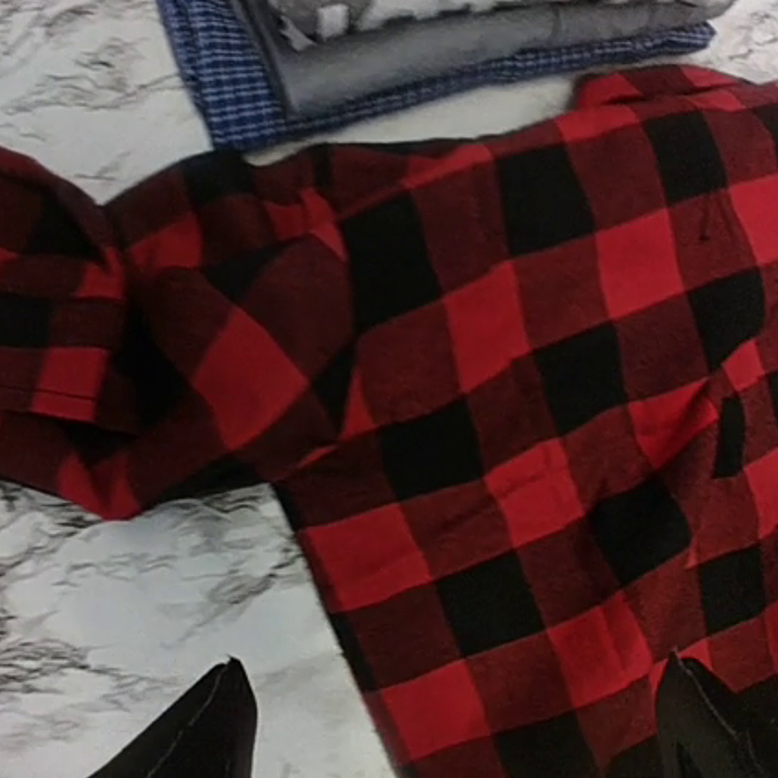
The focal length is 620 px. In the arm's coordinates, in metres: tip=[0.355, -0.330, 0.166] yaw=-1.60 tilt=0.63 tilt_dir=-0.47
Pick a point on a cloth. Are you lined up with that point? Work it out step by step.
Cloth: at (575, 384)
Going straight down, the gripper lands at: (344, 562)
Gap right in the picture ≈ 0.099 m
Gap up in the picture ≈ 0.073 m
Picture right, in the arm's axes = (cos(yaw), sin(yaw)) = (cos(-1.60), sin(-1.60)) = (-0.029, -1.000)
Picture up, in the arm's axes = (-sin(yaw), cos(yaw)) = (1.000, -0.029)
Move = gap right · picture right + gap up · picture up = 0.099 · (-0.029, -1.000) + 0.073 · (1.000, -0.029) = (0.070, -0.101) m
New position = tip + move = (0.355, -0.330) + (0.070, -0.101) = (0.425, -0.431) m
Distance to move = √(0.070² + (-0.101)²) = 0.123 m
Lined up (within 0.02 m)? 0.123 ≥ 0.02, so no
